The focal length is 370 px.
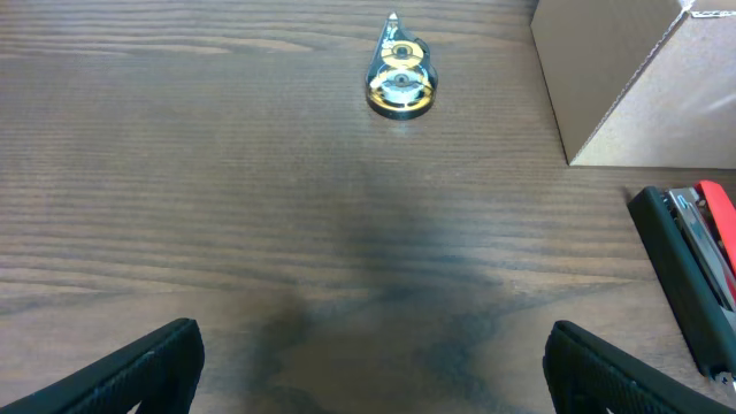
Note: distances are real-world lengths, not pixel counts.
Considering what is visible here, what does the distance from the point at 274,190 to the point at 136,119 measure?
115 millimetres

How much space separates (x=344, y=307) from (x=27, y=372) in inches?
5.85

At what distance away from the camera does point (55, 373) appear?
0.559 ft

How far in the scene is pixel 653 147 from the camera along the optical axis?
0.661 feet

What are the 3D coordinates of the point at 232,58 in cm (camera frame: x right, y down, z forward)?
(-10.2, -11.0, 27.4)

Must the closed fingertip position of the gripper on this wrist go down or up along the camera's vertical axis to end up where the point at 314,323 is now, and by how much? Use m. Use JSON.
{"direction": "down", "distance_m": 0.022}

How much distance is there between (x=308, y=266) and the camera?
194mm

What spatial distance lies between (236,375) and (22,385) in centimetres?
9.7

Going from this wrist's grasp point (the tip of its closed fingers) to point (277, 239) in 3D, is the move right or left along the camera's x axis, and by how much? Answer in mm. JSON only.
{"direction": "left", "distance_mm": 49}

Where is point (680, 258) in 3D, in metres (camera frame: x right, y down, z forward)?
(0.147, 0.024, 0.176)

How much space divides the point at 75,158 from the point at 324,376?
206 millimetres

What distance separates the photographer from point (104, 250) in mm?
200

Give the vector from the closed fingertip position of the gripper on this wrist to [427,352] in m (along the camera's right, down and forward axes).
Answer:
(0.027, 0.033, 0.077)

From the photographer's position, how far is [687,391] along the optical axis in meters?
0.061

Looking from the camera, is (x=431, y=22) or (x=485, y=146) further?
(x=431, y=22)

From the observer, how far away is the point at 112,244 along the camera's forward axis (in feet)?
0.661

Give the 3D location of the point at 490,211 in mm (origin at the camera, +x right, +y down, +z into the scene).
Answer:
(66, 2, 208)

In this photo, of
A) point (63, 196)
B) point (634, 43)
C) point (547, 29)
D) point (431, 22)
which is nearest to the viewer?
point (634, 43)

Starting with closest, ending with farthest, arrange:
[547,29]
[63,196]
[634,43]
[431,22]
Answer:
[634,43], [63,196], [547,29], [431,22]

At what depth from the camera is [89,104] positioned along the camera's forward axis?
0.254 metres

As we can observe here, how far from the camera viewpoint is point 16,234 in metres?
0.206

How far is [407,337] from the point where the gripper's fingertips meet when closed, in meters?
0.087

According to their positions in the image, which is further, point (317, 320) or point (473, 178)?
point (473, 178)

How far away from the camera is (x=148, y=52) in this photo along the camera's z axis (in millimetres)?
279

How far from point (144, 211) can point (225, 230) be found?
0.169 ft

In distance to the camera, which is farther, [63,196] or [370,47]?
[370,47]

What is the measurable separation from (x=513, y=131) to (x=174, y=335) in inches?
8.54
